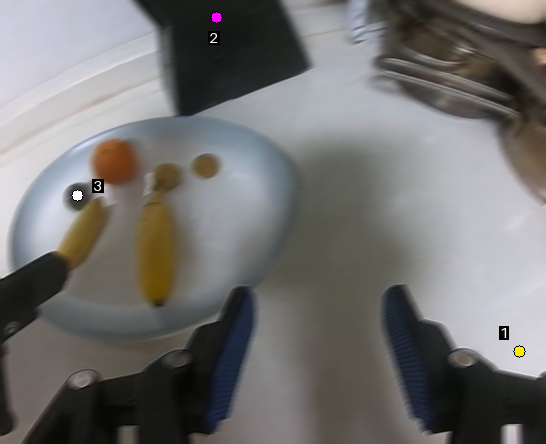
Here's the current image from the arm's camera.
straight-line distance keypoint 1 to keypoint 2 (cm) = 41
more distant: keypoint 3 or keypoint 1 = keypoint 3
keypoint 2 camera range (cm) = 27
